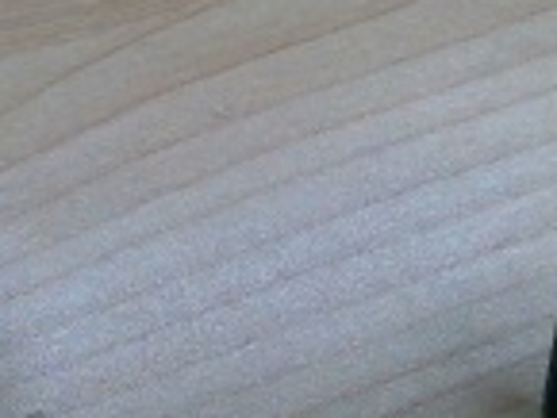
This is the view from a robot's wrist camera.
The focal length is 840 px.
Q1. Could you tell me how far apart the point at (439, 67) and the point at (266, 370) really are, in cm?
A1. 5.9 centimeters

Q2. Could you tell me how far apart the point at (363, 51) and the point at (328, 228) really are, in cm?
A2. 3.3 centimeters

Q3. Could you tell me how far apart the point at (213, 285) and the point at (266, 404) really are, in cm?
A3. 1.8 centimeters

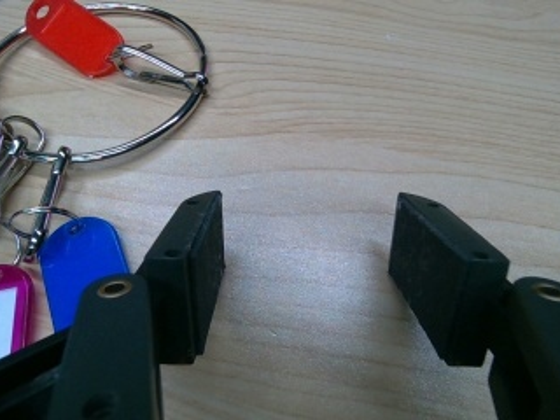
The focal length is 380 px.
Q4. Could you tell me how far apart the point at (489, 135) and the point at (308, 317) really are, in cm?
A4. 9.4 centimeters

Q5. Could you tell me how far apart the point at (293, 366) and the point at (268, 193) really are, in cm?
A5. 5.3 centimeters

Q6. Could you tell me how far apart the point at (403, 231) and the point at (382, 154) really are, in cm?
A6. 4.8 centimeters

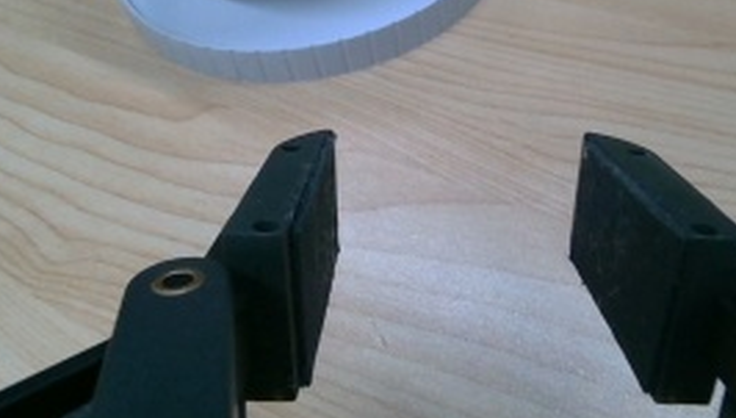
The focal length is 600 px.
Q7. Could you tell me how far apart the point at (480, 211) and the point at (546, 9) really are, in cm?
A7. 9.7 centimeters

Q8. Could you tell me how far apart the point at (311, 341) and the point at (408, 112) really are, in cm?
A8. 13.4 centimeters

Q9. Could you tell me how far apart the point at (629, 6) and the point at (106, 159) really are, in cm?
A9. 20.0 centimeters

